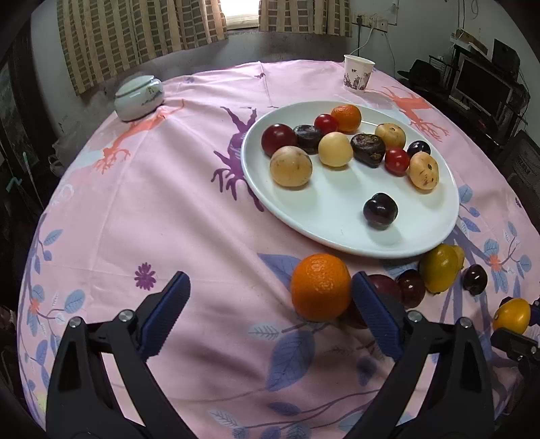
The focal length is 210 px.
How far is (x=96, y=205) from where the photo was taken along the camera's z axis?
21.5 centimetres

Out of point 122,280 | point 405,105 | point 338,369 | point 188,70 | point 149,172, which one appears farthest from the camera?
point 188,70

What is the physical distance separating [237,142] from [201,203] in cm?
11.4

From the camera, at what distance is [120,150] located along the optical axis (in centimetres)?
29.5

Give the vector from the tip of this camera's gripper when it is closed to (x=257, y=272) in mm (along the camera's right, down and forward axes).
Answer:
(-9, 10, 25)

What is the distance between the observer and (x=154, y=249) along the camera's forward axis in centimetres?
17.6

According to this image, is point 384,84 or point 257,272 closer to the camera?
point 257,272

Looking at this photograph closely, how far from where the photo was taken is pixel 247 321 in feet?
0.450

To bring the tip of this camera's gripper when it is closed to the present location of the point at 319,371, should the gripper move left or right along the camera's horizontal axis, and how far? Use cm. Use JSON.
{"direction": "right", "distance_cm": 3.4}

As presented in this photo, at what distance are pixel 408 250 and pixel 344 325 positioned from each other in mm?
72

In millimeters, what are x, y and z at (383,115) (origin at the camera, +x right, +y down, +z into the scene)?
(174, -151, 258)

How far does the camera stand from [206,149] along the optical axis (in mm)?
248

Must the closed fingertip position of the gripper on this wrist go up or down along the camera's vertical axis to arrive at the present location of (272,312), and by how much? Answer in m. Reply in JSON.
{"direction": "down", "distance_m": 0.037}

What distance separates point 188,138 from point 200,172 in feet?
0.264

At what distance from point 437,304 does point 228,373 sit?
182 millimetres

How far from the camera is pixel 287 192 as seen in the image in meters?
0.200

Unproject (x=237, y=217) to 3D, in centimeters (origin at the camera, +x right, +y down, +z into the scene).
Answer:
(-3.0, 0.3, 19.2)

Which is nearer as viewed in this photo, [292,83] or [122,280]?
[122,280]

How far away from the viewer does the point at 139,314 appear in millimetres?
68

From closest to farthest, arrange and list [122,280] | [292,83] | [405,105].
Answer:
[122,280]
[405,105]
[292,83]

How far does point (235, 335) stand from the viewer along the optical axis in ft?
0.428

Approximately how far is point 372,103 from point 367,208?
309mm

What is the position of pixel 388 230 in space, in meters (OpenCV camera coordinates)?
(0.110, 0.015, 0.170)

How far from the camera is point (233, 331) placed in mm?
132

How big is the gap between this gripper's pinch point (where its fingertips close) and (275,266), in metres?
0.032

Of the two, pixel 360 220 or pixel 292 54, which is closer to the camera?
pixel 360 220

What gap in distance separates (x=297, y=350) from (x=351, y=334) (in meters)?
0.041
